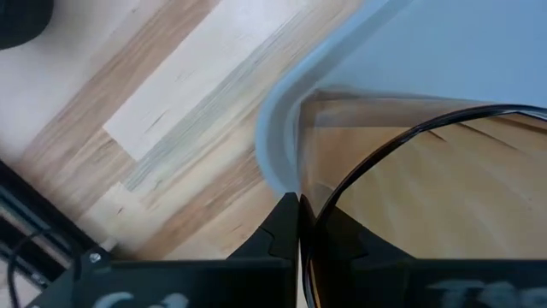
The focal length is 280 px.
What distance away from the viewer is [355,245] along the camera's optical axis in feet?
0.213

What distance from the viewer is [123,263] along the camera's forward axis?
0.116 feet

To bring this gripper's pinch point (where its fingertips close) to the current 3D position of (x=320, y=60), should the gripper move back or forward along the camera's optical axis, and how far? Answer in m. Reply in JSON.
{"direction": "forward", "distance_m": 0.094}

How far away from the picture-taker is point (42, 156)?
0.262m

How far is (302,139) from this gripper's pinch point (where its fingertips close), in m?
0.126

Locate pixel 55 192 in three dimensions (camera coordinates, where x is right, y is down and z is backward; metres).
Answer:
(-0.221, 0.036, -0.274)

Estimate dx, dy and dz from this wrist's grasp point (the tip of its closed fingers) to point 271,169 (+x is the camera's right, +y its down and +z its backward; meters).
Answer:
(-0.014, -0.009, -0.120)

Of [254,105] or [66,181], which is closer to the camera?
[254,105]

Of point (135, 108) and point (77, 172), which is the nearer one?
point (135, 108)

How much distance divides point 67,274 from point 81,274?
2.6 centimetres

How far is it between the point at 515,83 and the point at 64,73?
372 millimetres

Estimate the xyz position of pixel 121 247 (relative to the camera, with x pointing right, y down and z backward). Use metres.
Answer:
(-0.162, 0.095, -0.288)

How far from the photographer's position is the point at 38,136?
256 mm

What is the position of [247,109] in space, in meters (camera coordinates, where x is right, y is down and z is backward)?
(-0.024, -0.041, -0.236)

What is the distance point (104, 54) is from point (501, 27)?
0.312 meters

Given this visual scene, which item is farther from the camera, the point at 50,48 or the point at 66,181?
the point at 66,181

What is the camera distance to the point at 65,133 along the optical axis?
254 millimetres

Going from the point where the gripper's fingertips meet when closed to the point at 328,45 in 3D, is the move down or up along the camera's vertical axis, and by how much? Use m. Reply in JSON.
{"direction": "up", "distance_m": 0.099}

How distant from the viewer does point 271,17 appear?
214mm

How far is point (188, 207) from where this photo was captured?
26.9 centimetres

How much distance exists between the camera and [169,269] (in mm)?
35

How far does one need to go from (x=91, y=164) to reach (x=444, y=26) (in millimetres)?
326

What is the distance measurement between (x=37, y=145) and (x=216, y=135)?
0.175 meters

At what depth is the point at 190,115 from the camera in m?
0.242

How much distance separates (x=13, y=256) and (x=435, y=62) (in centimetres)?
42.6
